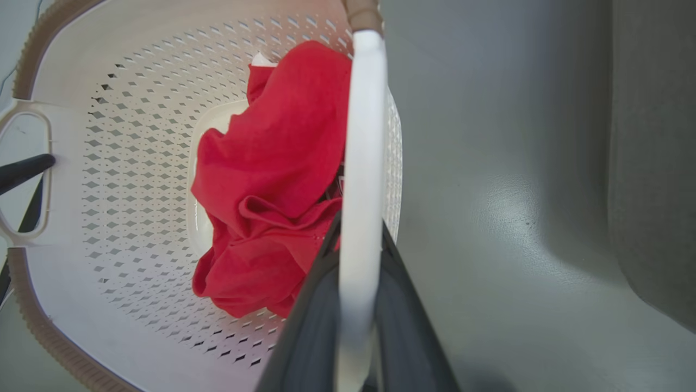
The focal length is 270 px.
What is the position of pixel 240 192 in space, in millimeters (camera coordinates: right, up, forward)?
(-54, 1, 134)

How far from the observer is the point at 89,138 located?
0.752 feet

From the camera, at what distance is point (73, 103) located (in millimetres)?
214

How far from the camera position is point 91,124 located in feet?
0.75

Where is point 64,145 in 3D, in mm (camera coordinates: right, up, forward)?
(-240, 43, 215)

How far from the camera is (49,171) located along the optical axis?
8.15 inches

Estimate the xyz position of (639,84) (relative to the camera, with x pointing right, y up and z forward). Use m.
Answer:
(0.232, 0.088, 0.196)

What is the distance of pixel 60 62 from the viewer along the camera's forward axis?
0.607 feet

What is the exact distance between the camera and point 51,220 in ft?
0.69

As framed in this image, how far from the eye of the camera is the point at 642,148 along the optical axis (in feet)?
0.61

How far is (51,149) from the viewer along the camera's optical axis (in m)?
0.21

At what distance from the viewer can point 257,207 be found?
0.13 m
